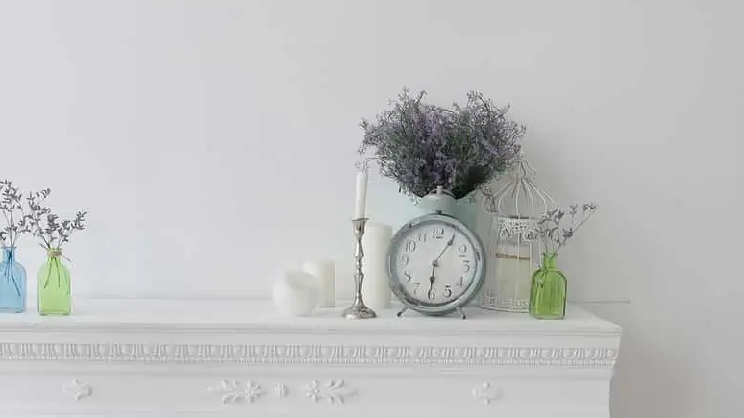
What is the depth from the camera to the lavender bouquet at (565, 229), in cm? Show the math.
Opposite edges: (590, 202), (545, 253)
True size across the view ~ 14.3 cm
Size in the image = sqrt((590 - 545)**2 + (253 - 202)**2) = 68 px
Focal length ~ 1160 px
Distance = focal length * true size / size in the image = 1160 * 14.3 / 68 = 243.9 cm
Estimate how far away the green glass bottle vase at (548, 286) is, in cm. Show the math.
Opposite edges: (553, 253), (549, 319)
True size across the view ~ 13.0 cm
Size in the image = sqrt((553 - 549)**2 + (319 - 253)**2) = 66 px
Distance = focal length * true size / size in the image = 1160 * 13.0 / 66 = 228.5 cm
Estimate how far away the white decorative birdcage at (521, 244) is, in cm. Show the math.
Opposite edges: (519, 157), (518, 313)
True size across the view ~ 31.2 cm
Size in the image = sqrt((519 - 518)**2 + (313 - 157)**2) = 156 px
Distance = focal length * true size / size in the image = 1160 * 31.2 / 156 = 232.0 cm
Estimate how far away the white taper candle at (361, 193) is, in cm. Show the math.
Opposite edges: (362, 166), (359, 220)
True size across the view ~ 10.4 cm
Size in the image = sqrt((362 - 359)**2 + (220 - 166)**2) = 54 px
Distance = focal length * true size / size in the image = 1160 * 10.4 / 54 = 223.4 cm
